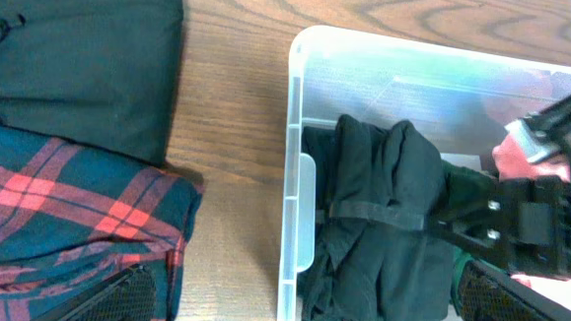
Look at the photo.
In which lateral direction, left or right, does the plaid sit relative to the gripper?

Left

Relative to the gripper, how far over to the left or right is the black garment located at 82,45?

Left: 20.4 centimeters

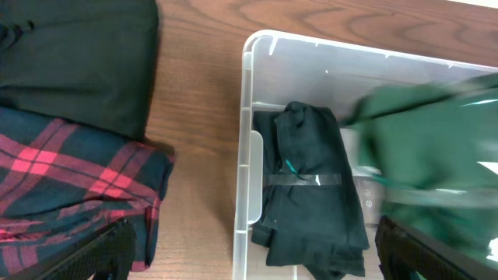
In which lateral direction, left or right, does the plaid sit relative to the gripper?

Left

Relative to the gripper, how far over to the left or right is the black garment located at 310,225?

Right: 6.5 centimeters

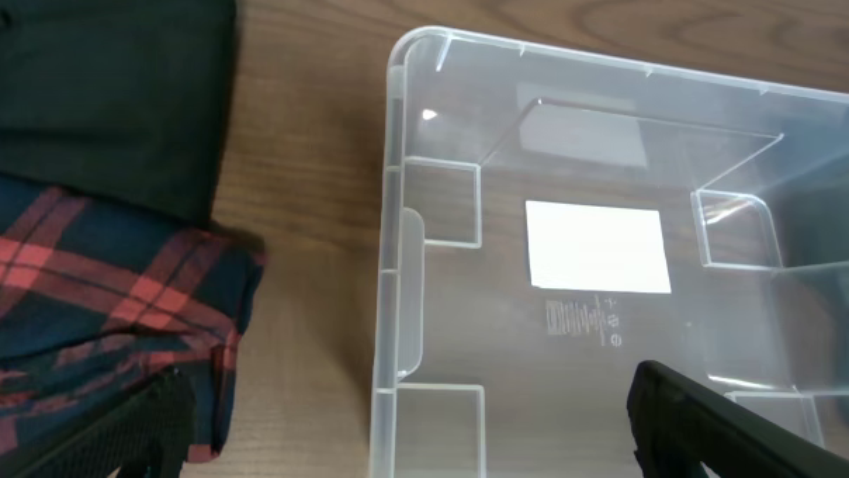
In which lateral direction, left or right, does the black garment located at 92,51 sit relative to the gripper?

Left

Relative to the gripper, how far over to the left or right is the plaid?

Left: 17.0 centimeters

